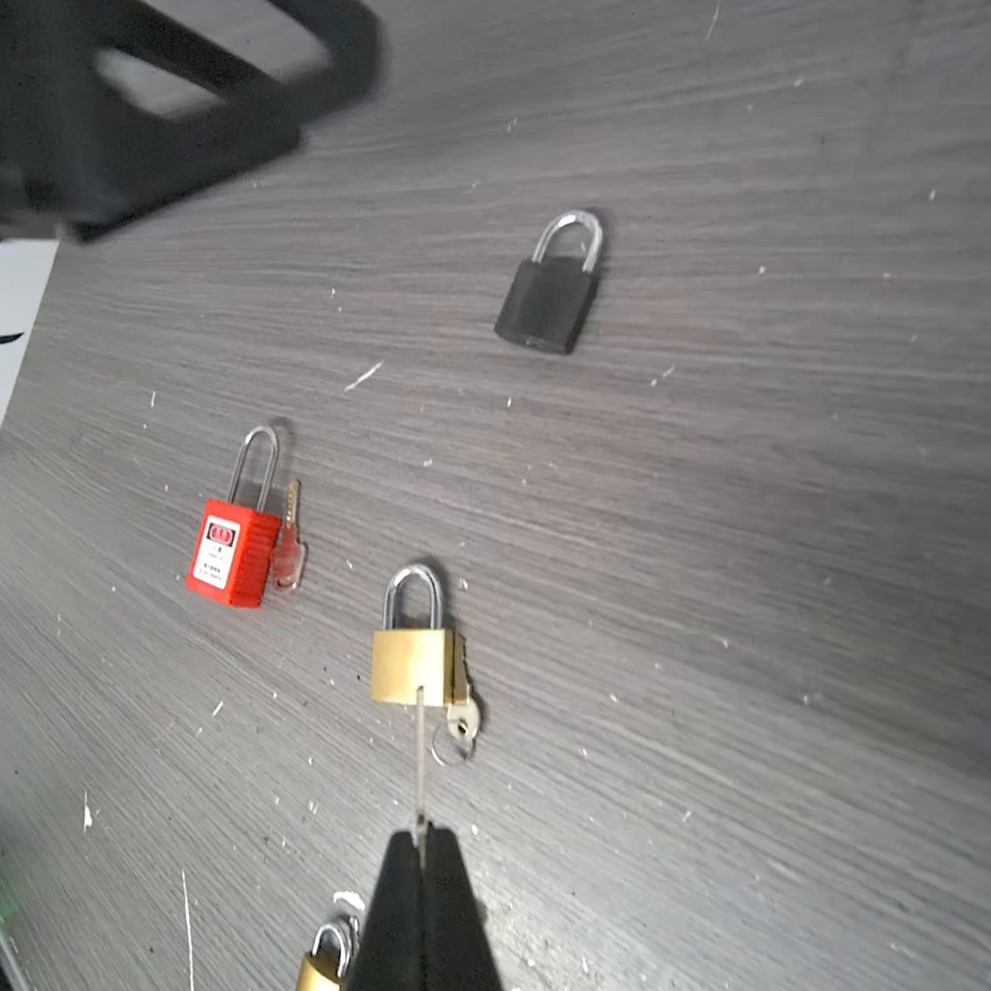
If your gaze crosses the photo side to side and lands on the red padlock at x=235, y=541 later than the dark grey padlock at x=551, y=292, which edge is it heading toward, right or left? Return JSON.
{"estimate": "left"}
Suppose the frame were flipped horizontally; would the brass padlock at x=417, y=654 then be rightward of the red padlock at x=235, y=541? Return JSON.
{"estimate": "no"}
Cropping in from just one edge, from which edge, top or bottom, would the brass padlock at x=417, y=654 survive longer than the dark grey padlock at x=551, y=292? Return JSON.
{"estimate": "top"}
